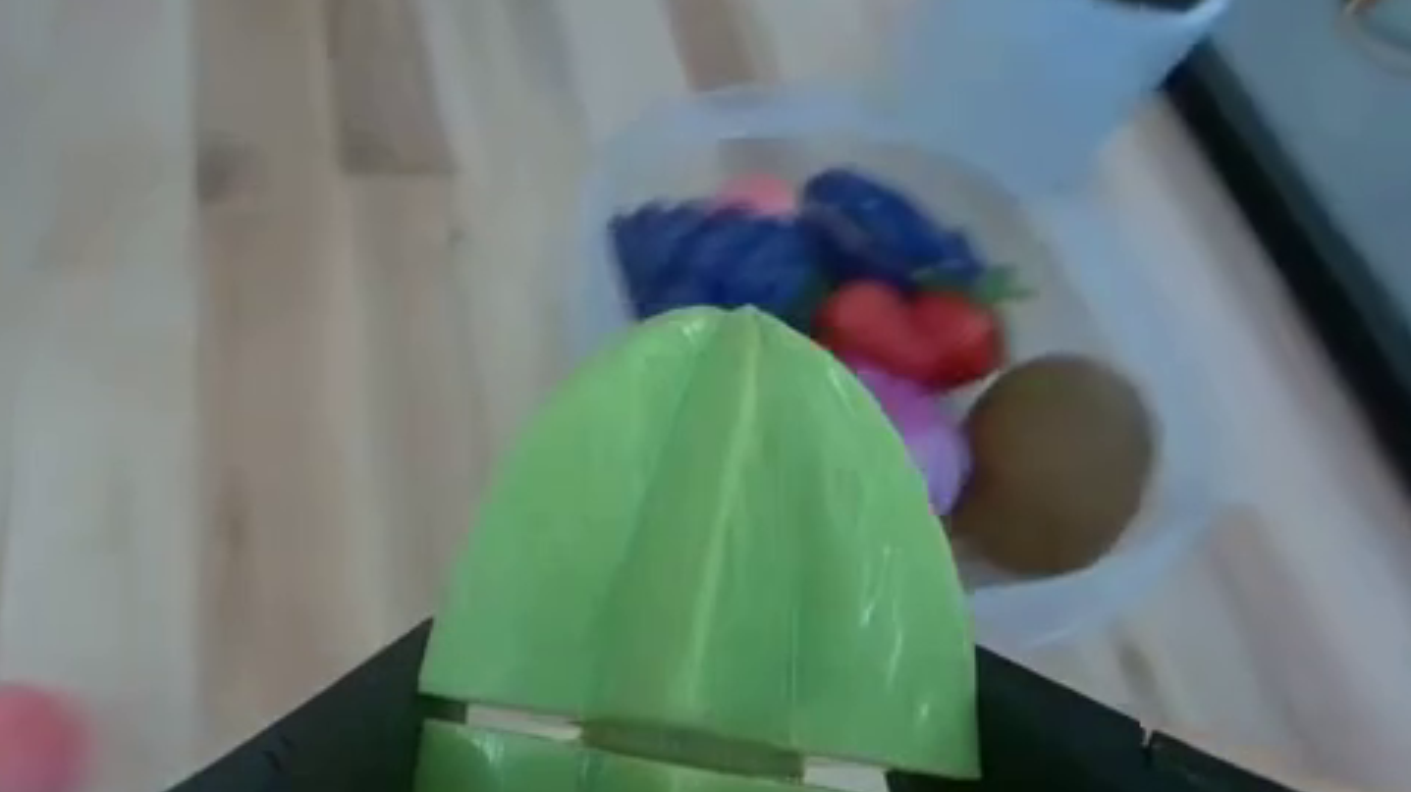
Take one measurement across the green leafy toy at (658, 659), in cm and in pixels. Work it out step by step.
True size ≈ 4.6 cm
Opposite edges: (428, 659), (970, 659)
Size in the image = 970 - 428 = 542 px
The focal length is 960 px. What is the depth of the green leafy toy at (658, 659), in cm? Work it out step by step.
Distance = focal length * true size / size in the image = 960 * 4.6 / 542 = 8.1 cm
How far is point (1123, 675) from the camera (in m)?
0.273
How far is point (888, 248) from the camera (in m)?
0.282
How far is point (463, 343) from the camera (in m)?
0.279
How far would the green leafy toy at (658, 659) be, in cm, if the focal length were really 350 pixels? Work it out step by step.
Distance = focal length * true size / size in the image = 350 * 4.6 / 542 = 3.0 cm
